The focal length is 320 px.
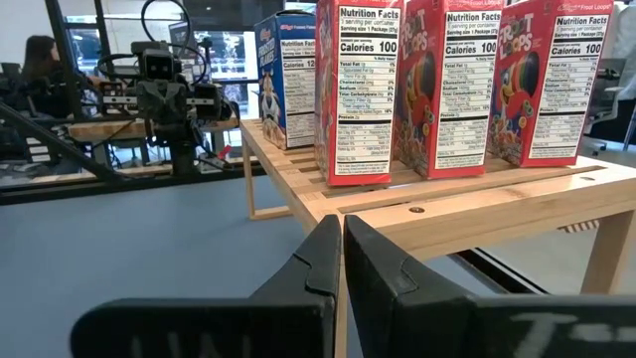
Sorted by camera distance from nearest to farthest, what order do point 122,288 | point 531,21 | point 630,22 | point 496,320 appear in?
point 496,320
point 531,21
point 122,288
point 630,22

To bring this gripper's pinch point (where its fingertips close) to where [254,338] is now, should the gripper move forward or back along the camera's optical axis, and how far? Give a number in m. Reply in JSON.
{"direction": "back", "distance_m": 0.075}

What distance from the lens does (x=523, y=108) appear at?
24.7 centimetres

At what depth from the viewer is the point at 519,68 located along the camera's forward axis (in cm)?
24.7

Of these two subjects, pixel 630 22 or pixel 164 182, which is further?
pixel 630 22

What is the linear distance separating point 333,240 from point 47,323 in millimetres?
431

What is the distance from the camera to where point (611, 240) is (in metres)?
0.237

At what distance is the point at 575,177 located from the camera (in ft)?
0.742

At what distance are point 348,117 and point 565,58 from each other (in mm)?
163

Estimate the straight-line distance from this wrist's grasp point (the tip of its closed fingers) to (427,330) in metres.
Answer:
0.065

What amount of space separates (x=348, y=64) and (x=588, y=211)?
0.619 ft

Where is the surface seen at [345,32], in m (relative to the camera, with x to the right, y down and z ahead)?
(0.019, -0.087, 0.194)

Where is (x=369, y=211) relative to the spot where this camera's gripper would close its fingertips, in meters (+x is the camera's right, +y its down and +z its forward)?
(0.018, 0.000, 0.062)

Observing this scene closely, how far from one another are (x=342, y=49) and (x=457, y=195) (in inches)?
4.41

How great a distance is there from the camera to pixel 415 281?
0.062m

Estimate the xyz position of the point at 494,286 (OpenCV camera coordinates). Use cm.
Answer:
(21.9, 13.4, 38.9)

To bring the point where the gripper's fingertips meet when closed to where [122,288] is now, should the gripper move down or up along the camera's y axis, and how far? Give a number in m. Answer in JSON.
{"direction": "down", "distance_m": 0.126}

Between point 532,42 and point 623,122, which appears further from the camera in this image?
point 623,122

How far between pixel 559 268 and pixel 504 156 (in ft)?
0.803

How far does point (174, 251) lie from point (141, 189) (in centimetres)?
34.7

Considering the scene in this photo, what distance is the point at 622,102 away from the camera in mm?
2522

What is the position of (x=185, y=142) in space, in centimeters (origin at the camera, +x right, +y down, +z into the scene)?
(-28.3, -7.5, 70.3)

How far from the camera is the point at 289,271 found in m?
0.068

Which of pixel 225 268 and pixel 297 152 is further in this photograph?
pixel 225 268

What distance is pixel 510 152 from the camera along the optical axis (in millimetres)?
263

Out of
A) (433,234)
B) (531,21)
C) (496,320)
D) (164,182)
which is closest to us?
(496,320)

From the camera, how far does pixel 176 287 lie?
0.410 m
